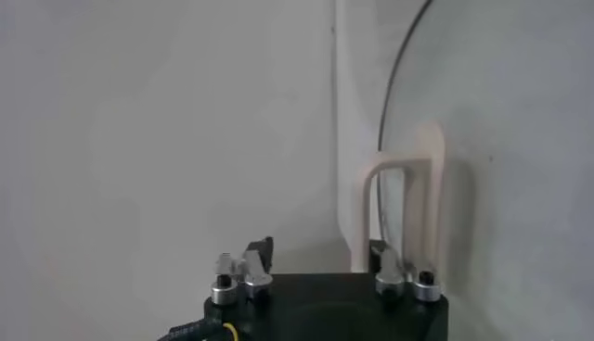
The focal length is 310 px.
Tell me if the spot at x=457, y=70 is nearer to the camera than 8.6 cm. no
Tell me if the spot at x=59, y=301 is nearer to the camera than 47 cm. no
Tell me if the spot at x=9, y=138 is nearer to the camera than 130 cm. yes
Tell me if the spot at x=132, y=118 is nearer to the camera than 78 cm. yes
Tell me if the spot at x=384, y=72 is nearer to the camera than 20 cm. no
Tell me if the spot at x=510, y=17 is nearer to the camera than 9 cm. no
